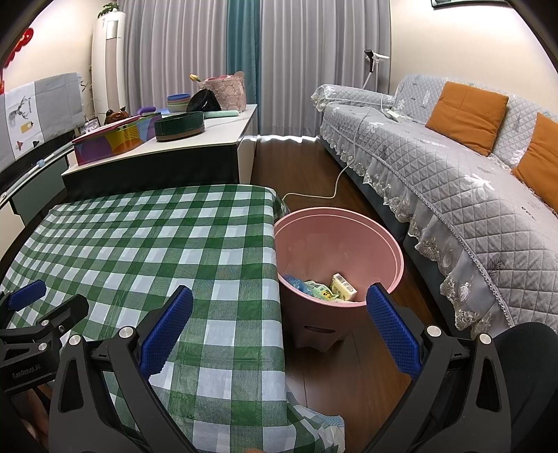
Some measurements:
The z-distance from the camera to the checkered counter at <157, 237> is 0.325 meters.
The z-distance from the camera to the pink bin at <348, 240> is 0.473 meters.
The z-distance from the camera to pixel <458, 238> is 0.386 meters.
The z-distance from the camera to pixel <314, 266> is 0.532 meters.
